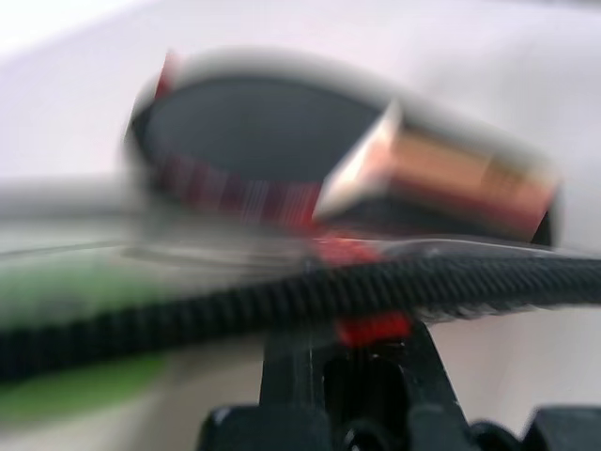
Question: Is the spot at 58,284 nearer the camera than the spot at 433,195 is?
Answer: Yep.

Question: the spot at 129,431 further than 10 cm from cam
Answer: Yep.

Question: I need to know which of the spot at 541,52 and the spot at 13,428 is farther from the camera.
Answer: spot at 541,52

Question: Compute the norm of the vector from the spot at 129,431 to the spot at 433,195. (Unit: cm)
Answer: 17.5

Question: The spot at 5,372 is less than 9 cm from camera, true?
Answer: Nope.

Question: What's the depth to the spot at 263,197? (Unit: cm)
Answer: 20.3

